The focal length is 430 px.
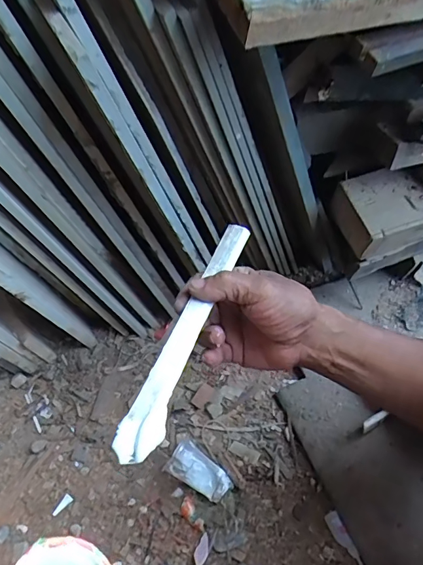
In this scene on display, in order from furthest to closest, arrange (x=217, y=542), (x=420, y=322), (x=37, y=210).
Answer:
(x=420, y=322) > (x=217, y=542) > (x=37, y=210)

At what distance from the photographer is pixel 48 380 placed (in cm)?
77.4

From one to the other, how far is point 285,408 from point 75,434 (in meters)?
0.37

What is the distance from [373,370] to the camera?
391 mm

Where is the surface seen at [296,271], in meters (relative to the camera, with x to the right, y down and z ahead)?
(0.179, -0.024, 0.896)

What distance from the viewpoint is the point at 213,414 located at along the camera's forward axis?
757mm

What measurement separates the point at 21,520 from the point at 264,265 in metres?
0.59

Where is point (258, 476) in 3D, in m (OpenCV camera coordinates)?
(0.079, 0.320, 0.706)

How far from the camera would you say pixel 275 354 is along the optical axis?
1.241ft

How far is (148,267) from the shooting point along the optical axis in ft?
2.23

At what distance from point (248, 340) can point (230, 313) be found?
30 millimetres

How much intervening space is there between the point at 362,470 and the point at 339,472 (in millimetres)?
37

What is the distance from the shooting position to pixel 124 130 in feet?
1.25

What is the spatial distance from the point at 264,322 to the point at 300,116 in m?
0.46

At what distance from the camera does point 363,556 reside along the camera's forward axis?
0.63 m

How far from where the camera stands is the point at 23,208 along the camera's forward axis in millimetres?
479

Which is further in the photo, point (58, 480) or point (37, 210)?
point (58, 480)

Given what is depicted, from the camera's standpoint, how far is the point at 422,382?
395 millimetres

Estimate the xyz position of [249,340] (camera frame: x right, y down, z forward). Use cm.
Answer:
(3.5, 5.3, 39.3)

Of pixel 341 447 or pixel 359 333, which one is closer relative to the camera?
pixel 359 333

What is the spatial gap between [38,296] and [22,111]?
27.6 cm

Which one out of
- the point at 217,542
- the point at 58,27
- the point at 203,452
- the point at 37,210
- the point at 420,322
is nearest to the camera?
the point at 58,27

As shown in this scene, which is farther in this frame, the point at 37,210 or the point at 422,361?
the point at 37,210
